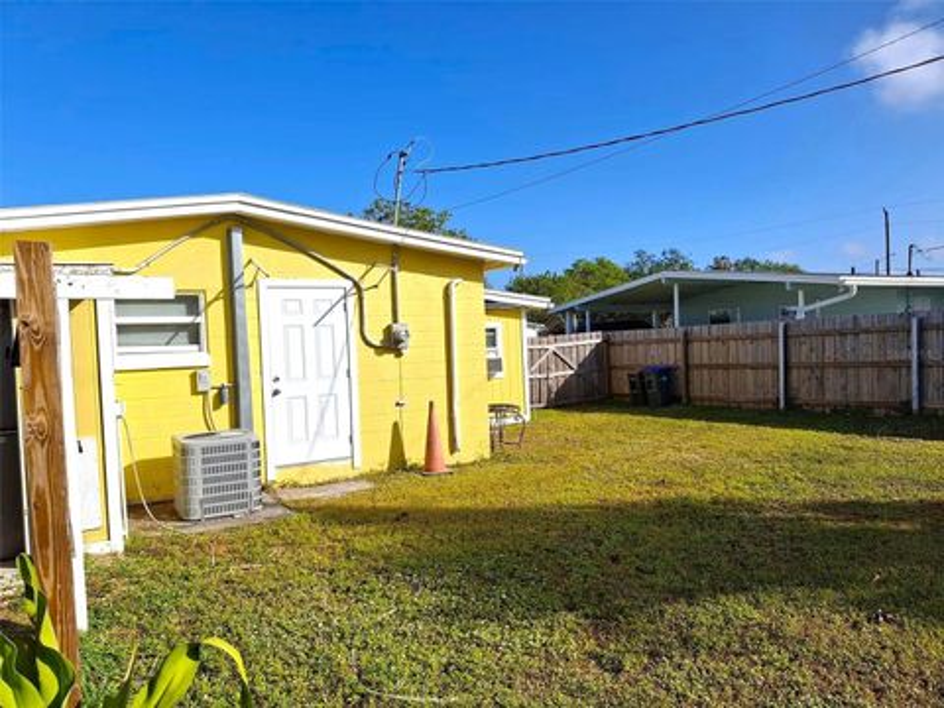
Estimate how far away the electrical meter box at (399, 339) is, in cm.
805.5
